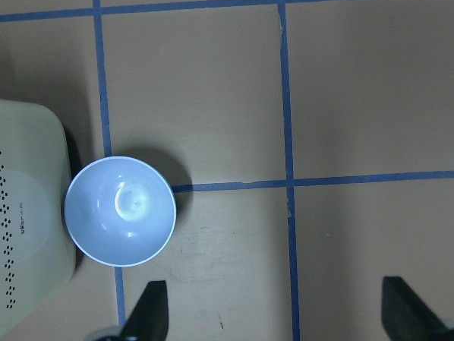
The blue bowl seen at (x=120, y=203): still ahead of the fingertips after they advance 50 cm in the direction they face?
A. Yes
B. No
B
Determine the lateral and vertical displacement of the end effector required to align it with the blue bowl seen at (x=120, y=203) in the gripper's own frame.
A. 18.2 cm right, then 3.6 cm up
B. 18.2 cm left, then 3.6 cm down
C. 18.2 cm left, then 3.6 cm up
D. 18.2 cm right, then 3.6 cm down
B
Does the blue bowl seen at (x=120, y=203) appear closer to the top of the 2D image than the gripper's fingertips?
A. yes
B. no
A
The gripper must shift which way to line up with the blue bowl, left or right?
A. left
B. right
A
